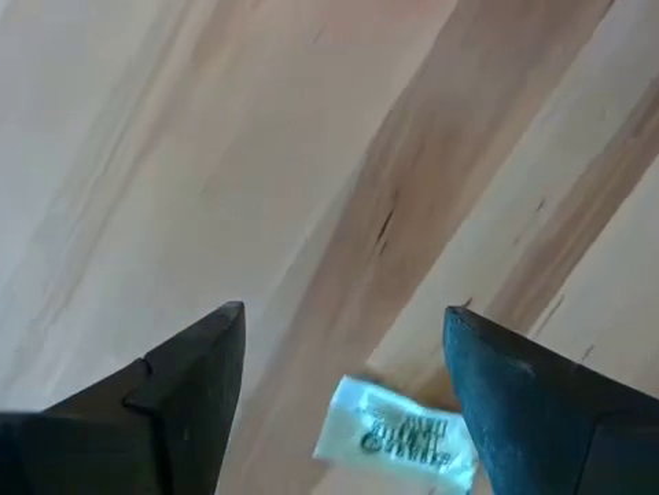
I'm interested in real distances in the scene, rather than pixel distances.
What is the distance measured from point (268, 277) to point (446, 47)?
103mm

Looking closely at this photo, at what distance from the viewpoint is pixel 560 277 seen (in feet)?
0.54

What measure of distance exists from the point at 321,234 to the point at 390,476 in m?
0.10

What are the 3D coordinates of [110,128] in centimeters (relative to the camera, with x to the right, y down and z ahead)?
(-8.0, -4.3, 15.8)

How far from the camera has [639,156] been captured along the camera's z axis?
161mm

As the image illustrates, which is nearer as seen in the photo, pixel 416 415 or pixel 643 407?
pixel 643 407

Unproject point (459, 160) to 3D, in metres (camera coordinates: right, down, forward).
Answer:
(0.046, -0.031, 0.160)

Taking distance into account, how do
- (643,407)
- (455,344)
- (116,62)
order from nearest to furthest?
(643,407) < (455,344) < (116,62)

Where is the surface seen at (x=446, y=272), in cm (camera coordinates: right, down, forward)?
(4.3, 0.9, 16.5)

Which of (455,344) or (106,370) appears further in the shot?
(106,370)

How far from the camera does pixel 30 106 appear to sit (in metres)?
0.16

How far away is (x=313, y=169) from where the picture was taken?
160 millimetres

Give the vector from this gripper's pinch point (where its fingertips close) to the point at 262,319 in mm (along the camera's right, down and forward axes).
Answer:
(-31, 7, 57)

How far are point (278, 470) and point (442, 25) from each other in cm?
17.7

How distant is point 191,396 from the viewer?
0.237 feet

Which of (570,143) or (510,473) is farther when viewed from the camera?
(570,143)

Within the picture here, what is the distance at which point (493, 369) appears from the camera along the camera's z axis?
8.6 cm

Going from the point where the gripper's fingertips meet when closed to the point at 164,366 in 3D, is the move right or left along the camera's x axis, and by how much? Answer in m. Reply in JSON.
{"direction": "left", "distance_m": 0.032}

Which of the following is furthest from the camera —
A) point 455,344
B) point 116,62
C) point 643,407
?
point 116,62

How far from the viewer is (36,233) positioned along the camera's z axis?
0.16 meters

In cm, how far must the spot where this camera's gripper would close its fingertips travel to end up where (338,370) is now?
6.6

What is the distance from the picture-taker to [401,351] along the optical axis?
0.17m

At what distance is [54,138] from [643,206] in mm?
215

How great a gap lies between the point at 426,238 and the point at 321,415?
79 millimetres

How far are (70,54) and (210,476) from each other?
0.15 metres

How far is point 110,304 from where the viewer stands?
0.17 m

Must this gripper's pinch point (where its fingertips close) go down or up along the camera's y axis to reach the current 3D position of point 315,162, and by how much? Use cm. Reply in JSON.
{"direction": "up", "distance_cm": 5.1}
